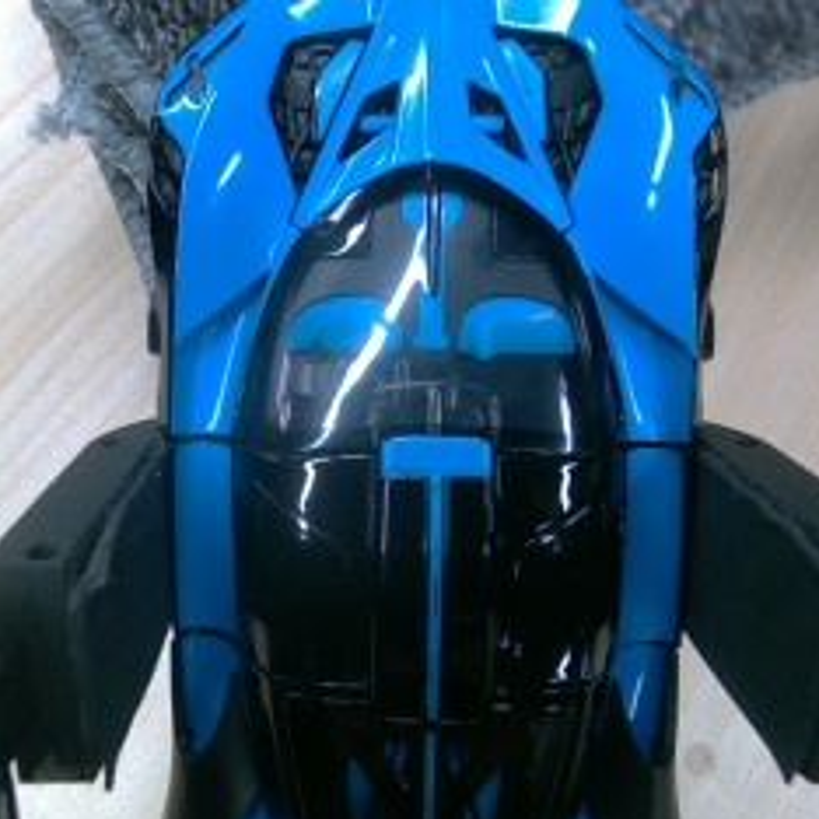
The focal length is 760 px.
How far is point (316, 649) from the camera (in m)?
0.075
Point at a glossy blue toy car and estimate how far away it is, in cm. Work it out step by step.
Location: (439, 197)
Opposite edges: (162, 418), (694, 418)
Size in pixels = 694 − 162 = 532 px
True size ≈ 5.7 cm
Depth = focal length × true size / size in pixels = 760 × 5.7 / 532 = 8.1 cm
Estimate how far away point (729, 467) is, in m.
0.079
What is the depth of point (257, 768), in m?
0.079
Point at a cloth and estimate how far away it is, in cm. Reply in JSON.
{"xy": [761, 43], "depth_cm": 11.5}
